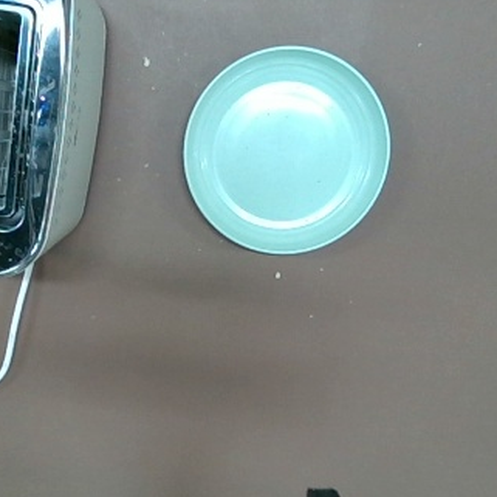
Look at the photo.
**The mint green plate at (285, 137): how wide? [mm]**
197 mm.

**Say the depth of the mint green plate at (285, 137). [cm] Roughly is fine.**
59 cm.

